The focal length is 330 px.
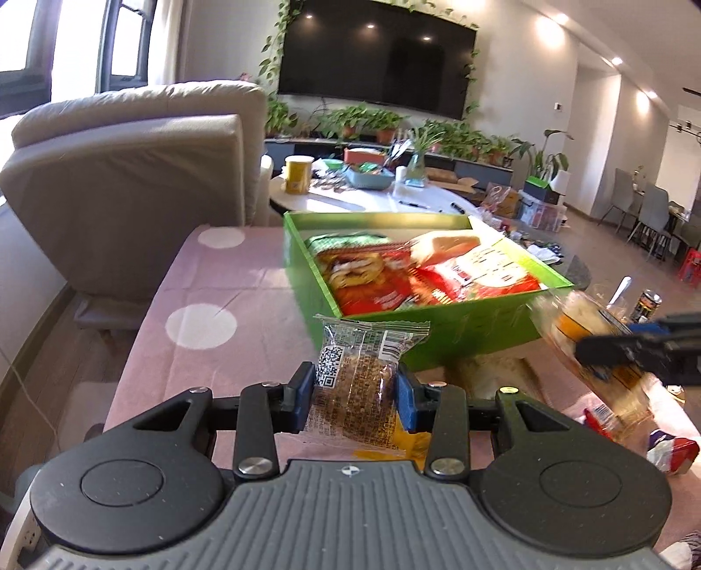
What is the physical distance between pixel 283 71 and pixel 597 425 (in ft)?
8.671

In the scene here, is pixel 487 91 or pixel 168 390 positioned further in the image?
pixel 487 91

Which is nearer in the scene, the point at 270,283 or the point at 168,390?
the point at 168,390

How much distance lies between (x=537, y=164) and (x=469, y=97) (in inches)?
36.75

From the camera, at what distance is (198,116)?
1.487 ft

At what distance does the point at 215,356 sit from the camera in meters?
0.258

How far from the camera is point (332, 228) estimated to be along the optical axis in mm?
393

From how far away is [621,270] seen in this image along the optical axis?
2.280 metres

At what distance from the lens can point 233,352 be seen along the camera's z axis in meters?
0.265

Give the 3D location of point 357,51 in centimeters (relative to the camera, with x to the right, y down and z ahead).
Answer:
(5.5, -185.9, 202.9)

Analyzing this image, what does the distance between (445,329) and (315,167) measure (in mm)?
1093

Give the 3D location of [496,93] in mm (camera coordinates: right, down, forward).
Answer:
(1361, -1861, 2420)

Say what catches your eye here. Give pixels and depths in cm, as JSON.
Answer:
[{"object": "pink dotted tablecloth", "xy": [219, 303], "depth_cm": 32.0}, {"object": "QR code", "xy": [331, 366], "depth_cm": 13.8}]

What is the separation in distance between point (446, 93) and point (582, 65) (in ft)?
7.359

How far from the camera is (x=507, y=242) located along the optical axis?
391 mm

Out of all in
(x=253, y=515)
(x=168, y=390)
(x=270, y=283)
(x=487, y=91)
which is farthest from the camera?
(x=487, y=91)

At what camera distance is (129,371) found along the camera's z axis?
0.224m

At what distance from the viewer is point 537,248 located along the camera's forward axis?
3.512 feet
